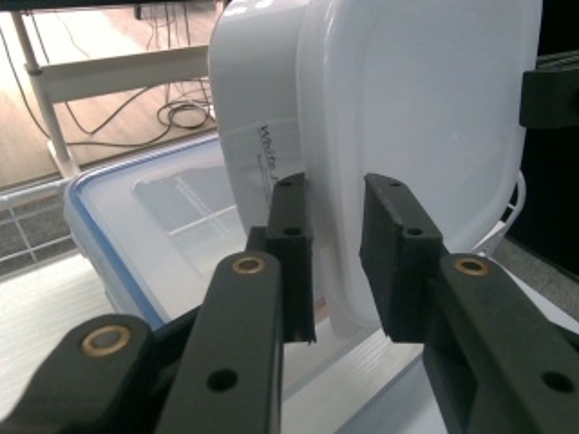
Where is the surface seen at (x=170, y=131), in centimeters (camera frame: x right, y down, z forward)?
(-56.5, -41.3, 191.4)

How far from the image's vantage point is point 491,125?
0.176 m

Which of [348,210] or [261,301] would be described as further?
[348,210]

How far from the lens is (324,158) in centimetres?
10.8

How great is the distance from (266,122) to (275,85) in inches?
0.45

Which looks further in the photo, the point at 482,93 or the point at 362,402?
the point at 362,402

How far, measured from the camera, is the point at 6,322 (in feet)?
1.420

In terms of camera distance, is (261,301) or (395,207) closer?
(261,301)

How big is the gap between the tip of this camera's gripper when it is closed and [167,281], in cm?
8.7

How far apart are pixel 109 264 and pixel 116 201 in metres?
0.041

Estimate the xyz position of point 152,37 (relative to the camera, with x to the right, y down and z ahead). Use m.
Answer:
(-0.890, -1.179, 2.611)

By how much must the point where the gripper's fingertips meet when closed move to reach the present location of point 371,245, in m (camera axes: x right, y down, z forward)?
(0.005, 0.005, -0.012)

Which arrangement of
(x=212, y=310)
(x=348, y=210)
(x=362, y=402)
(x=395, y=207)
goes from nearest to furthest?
(x=212, y=310) → (x=395, y=207) → (x=348, y=210) → (x=362, y=402)

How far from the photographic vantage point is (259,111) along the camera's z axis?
0.123 metres

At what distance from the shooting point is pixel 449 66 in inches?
5.80

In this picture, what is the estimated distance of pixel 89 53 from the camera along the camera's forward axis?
228.5cm

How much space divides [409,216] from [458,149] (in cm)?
10.1

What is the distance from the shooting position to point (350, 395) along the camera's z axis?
39.0 centimetres

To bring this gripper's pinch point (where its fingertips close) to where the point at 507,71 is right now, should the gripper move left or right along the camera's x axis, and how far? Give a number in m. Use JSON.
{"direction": "right", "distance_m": 0.078}

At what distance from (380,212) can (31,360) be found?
440 millimetres

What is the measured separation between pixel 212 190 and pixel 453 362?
0.159 m

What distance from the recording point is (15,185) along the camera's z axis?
151.8 centimetres

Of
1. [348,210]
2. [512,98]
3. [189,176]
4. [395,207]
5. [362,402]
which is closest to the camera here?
[395,207]

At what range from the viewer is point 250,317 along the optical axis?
61mm

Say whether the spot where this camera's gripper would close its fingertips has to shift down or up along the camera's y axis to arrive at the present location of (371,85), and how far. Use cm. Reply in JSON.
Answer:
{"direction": "up", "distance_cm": 4.3}

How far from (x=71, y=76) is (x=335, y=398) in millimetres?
1553

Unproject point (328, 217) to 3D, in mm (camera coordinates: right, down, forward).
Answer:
(12, 0, 115)
